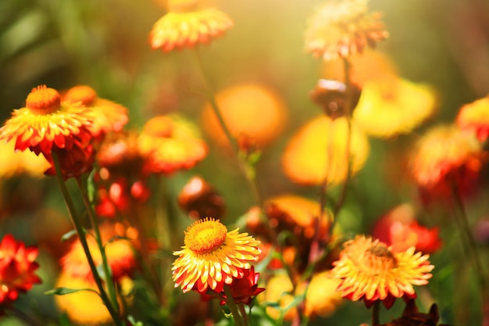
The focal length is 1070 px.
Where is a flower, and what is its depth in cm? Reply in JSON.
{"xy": [379, 271], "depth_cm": 47.9}
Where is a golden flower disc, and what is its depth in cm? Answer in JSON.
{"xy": [205, 235], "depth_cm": 45.4}
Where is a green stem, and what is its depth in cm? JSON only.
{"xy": [98, 243], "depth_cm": 52.1}
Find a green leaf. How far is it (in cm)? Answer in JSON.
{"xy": [66, 291], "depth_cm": 50.7}
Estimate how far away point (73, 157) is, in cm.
50.6
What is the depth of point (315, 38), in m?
0.567
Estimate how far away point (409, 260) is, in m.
0.490
